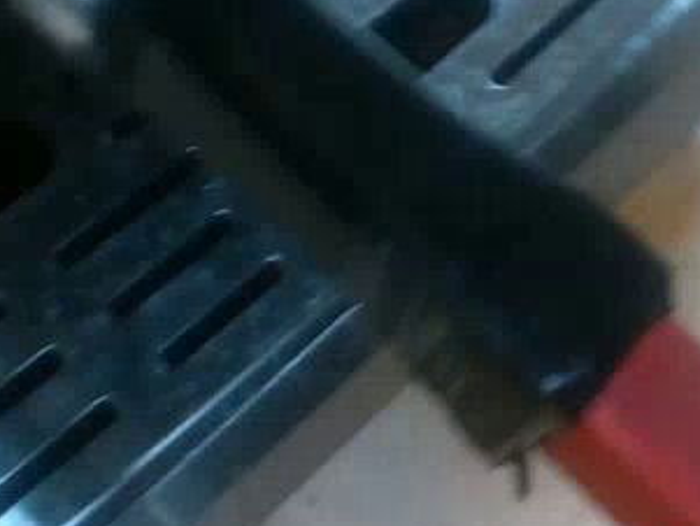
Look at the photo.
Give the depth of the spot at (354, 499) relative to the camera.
Maybe 13.9 inches.
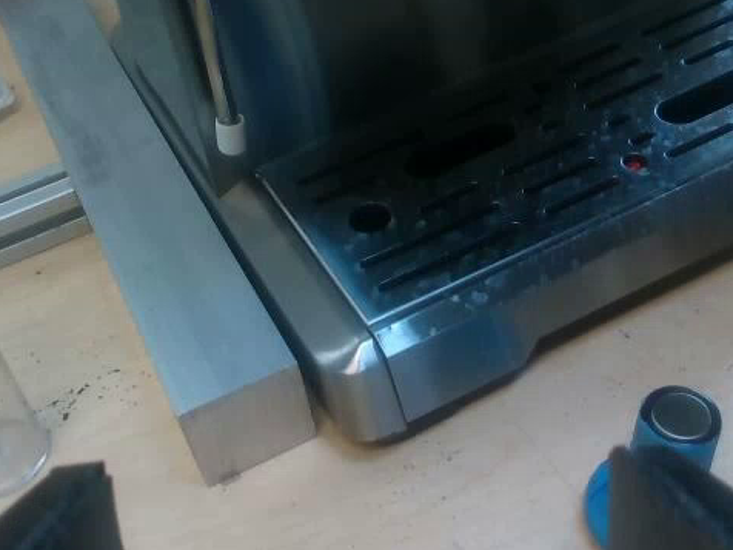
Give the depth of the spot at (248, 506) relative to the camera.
Maybe 14.8 inches.
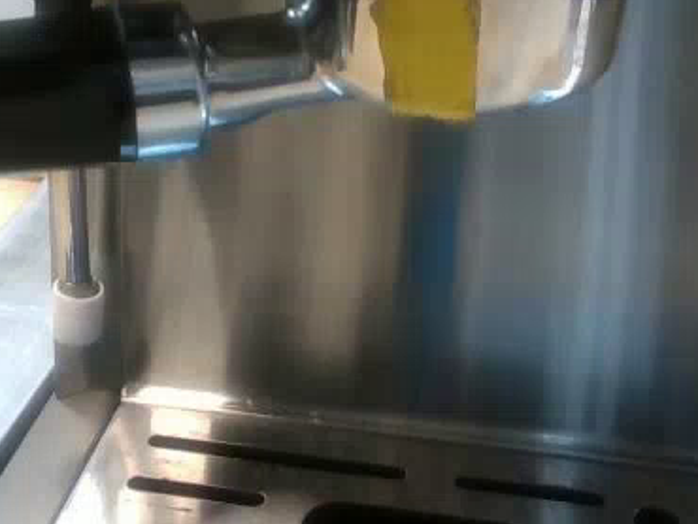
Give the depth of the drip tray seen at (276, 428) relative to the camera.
Maybe 11.9 inches.
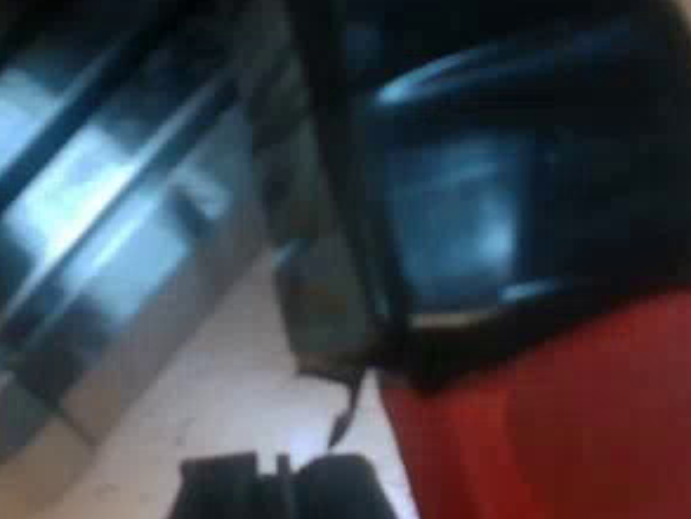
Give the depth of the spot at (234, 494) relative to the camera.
Maybe 4.2 inches.
